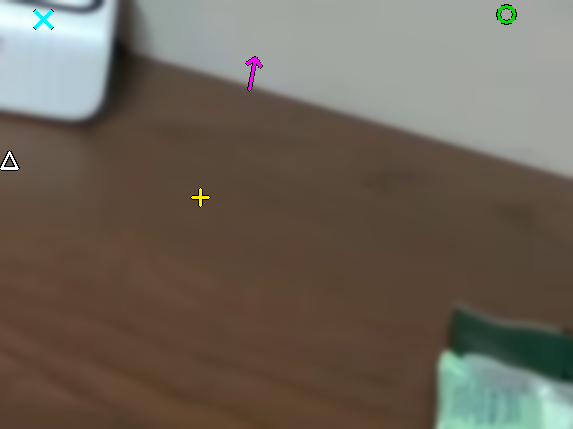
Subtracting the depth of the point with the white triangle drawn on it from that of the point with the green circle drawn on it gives 11cm.
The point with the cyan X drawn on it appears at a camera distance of 48cm.
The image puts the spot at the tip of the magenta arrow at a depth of 62cm.
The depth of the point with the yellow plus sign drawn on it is 48cm.
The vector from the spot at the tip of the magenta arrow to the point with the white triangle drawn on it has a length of 22cm.
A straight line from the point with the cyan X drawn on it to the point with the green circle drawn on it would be 30cm long.
